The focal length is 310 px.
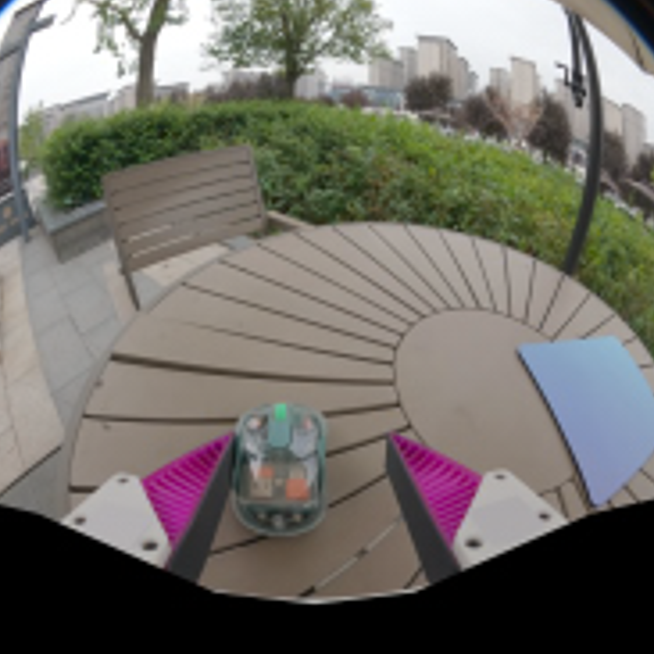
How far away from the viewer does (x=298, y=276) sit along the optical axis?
39.5 cm

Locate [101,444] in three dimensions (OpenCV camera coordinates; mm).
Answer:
(-175, 94, 184)

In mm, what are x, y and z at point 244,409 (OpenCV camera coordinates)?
(-64, 65, 234)

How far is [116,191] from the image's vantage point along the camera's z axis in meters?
0.630

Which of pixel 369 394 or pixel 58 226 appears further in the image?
pixel 58 226

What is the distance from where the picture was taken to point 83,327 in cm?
140.7

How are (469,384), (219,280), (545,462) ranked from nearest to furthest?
(545,462) < (469,384) < (219,280)

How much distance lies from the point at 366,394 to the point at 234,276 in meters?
0.236

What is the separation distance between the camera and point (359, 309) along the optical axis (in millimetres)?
349

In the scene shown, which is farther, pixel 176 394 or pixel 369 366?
pixel 369 366

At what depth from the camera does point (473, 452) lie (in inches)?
8.31

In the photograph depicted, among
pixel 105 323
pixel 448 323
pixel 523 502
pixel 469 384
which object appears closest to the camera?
pixel 523 502

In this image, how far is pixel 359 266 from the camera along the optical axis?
1.407 feet

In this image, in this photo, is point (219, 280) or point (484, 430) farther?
point (219, 280)

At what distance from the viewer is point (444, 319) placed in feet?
1.127

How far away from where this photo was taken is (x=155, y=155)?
8.111ft

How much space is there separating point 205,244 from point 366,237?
528mm

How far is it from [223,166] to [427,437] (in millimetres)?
901

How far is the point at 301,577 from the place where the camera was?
0.450 ft

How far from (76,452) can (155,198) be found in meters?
0.751

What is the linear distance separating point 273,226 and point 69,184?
100.83 inches

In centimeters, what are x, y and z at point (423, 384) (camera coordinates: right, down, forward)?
(8.6, 5.1, 26.7)

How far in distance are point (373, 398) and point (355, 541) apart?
0.120m
